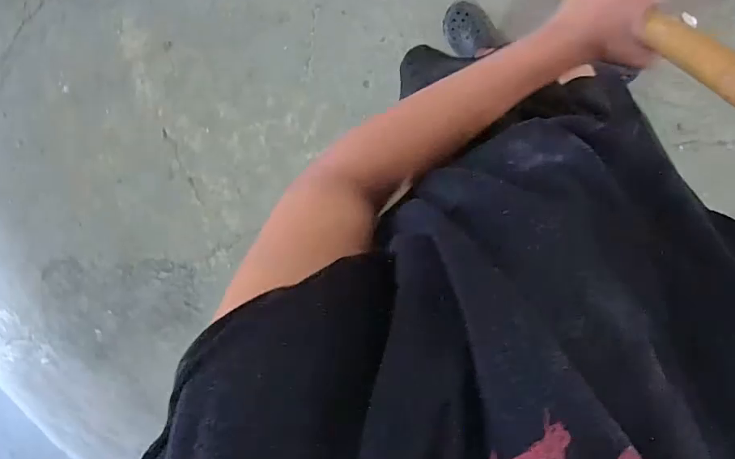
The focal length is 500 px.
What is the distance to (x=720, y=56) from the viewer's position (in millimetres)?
245

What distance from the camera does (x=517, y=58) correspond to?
1.068ft

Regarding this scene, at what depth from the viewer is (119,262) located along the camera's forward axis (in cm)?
158.0

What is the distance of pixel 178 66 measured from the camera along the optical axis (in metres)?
1.278
